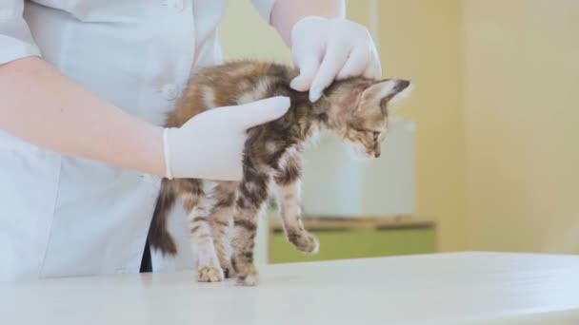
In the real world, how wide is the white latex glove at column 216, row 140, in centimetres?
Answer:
approx. 8.4 centimetres
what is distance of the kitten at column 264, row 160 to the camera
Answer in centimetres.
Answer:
approx. 112.8 centimetres
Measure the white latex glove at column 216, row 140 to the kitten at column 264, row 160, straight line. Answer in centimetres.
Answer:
approx. 6.0 centimetres
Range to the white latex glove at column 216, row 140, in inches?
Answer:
approx. 45.2 inches
